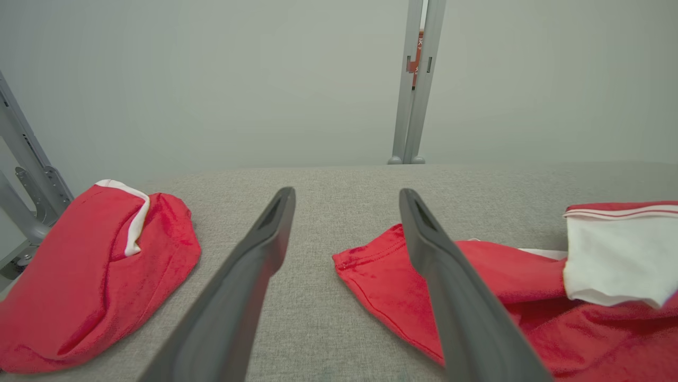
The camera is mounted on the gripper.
Work out how much farther pixel (314,128) lies from the camera than pixel (258,180) does. -> 314 mm
Looking at this photo, what's the depth of pixel (312,217)? -> 296 mm
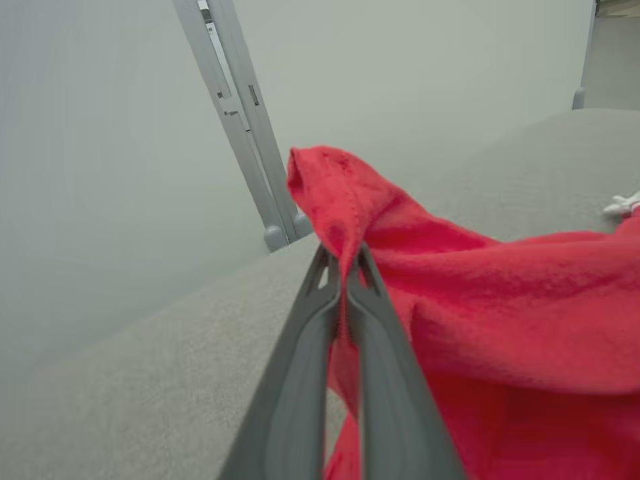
Work out how much farther pixel (475,31) lies from the camera than pixel (524,201) does. -> 314 mm
Looking at this photo, what's the depth of pixel (62,145)? -> 463 mm
